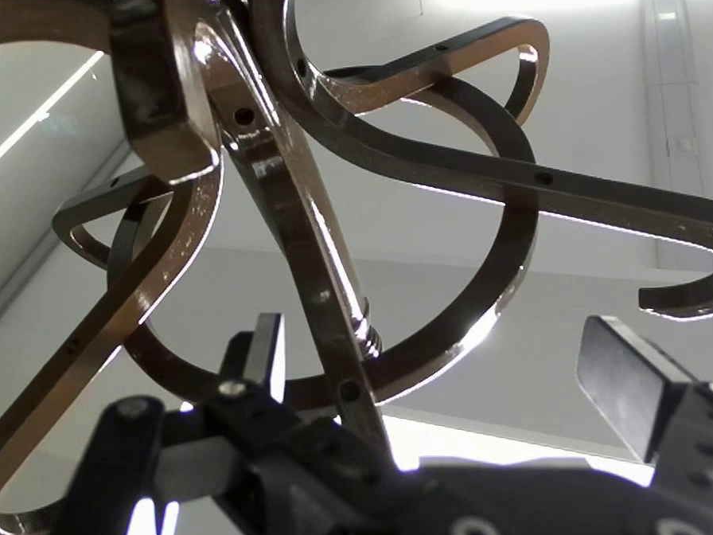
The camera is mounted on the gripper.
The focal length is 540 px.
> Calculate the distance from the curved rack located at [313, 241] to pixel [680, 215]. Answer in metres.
0.180m
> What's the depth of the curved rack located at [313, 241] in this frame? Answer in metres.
0.252m
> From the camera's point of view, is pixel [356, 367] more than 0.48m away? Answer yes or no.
no
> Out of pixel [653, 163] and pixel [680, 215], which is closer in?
pixel [680, 215]
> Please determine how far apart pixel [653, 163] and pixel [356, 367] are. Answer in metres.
2.080m
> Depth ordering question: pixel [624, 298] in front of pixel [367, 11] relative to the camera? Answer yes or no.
yes
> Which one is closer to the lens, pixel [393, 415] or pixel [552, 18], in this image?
pixel [393, 415]
